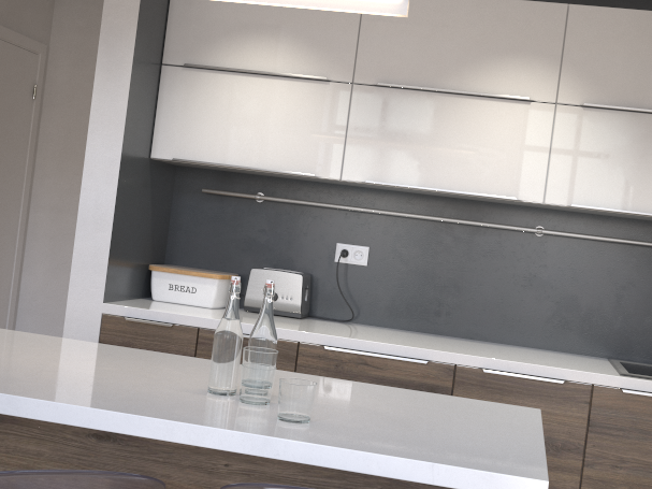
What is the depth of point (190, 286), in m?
4.094
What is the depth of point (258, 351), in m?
1.977
